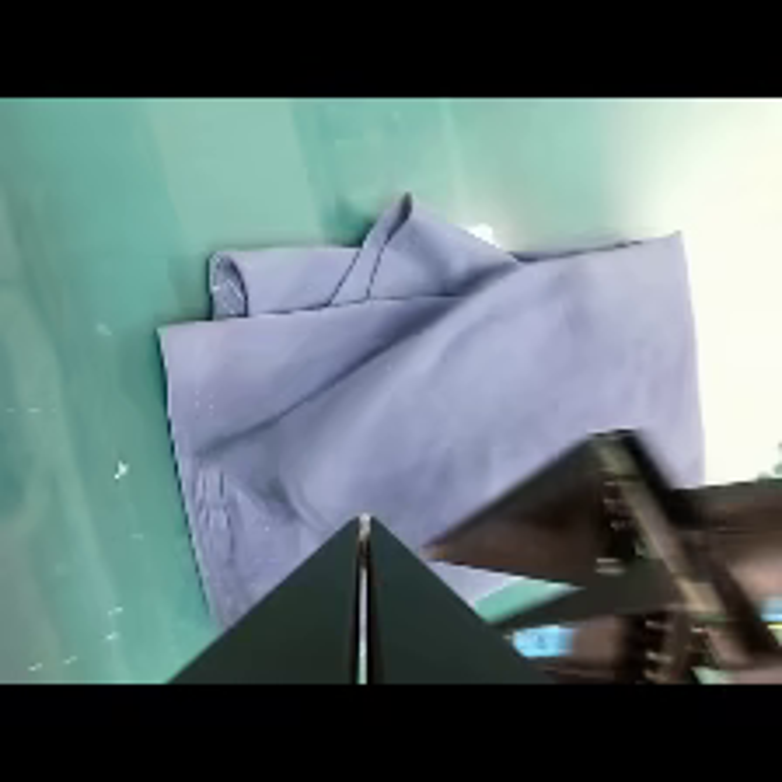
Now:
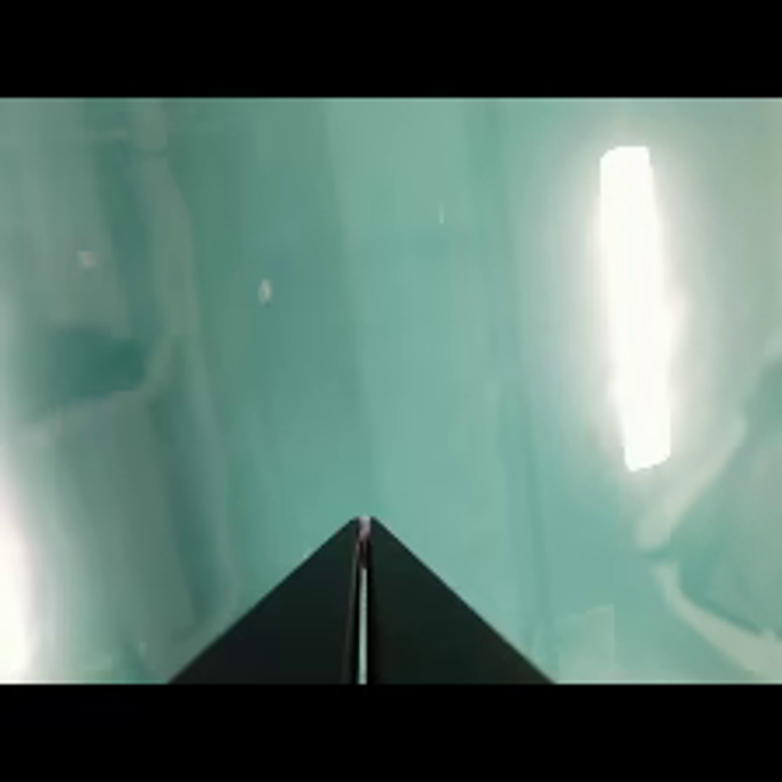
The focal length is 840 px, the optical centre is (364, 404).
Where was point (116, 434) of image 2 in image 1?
out of view
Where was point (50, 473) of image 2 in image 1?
out of view
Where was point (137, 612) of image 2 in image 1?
out of view
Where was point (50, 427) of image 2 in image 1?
out of view
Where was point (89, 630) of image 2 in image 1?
out of view
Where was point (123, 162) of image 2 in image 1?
out of view
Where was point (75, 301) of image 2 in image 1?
out of view
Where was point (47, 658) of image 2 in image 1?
out of view
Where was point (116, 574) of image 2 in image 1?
out of view
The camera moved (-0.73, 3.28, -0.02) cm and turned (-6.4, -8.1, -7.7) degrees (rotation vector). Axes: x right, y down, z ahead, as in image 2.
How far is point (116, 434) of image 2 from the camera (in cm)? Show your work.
Match in image 1: out of view, so can't triangulate
Depth by eye: about 37.2 cm
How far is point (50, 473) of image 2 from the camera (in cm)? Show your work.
Match in image 1: out of view, so can't triangulate
Depth by eye: about 36.4 cm
